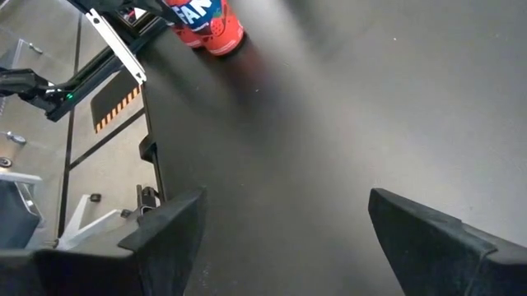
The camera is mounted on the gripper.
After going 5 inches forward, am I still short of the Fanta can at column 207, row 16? yes
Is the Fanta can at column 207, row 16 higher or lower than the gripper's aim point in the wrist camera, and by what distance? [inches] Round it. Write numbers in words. four inches up
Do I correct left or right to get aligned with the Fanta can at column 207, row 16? left
